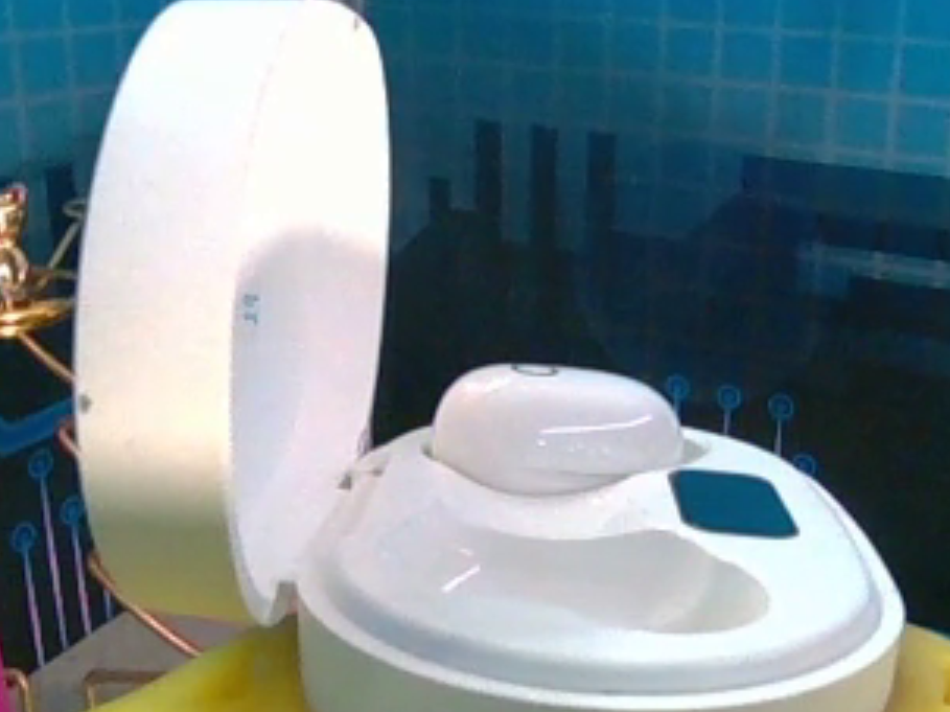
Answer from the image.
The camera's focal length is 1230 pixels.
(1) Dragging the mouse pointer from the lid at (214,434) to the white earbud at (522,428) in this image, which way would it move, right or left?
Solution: right
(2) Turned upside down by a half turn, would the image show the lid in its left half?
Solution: no
